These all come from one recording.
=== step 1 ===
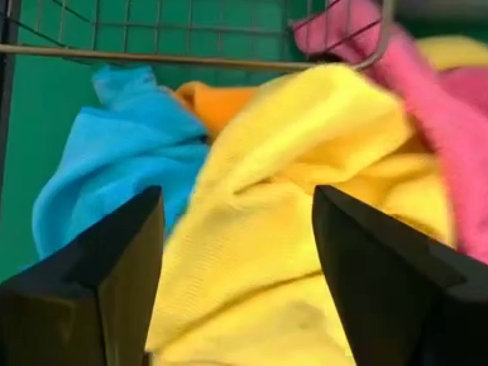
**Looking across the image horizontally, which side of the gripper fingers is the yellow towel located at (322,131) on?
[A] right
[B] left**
A

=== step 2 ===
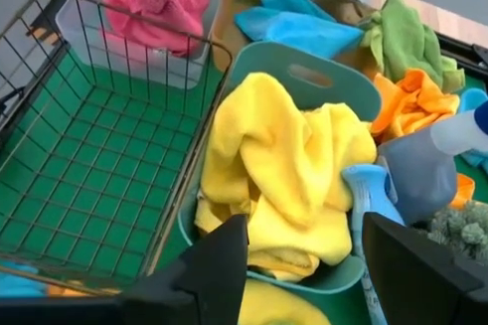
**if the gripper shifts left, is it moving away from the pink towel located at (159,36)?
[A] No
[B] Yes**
A

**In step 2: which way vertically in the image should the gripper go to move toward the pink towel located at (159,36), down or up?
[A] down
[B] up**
B

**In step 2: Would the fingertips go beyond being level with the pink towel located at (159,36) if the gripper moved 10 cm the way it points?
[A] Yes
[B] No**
B

